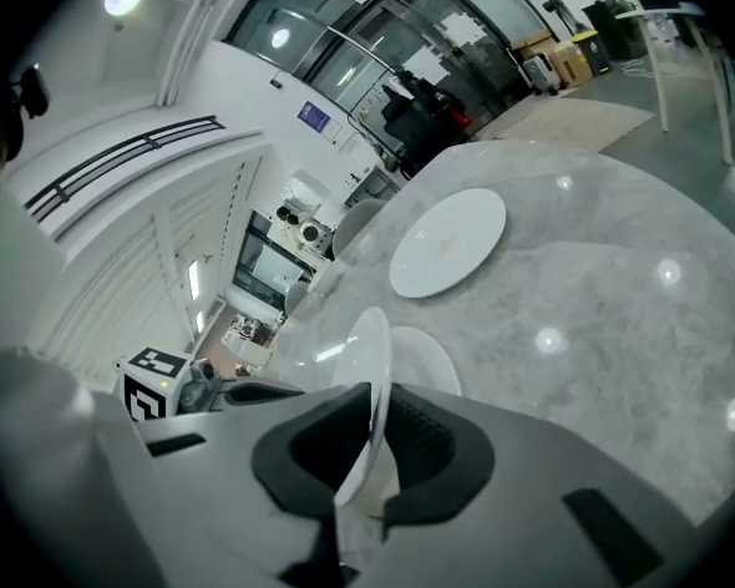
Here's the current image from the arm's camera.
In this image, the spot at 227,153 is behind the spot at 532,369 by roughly 1.7 m.
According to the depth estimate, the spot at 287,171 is 2.8 m from the camera.
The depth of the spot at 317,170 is 2.8 m.
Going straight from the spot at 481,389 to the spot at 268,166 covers 4.0 m.
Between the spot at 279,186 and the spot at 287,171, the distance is 0.3 m.
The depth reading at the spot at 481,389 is 0.1 m.
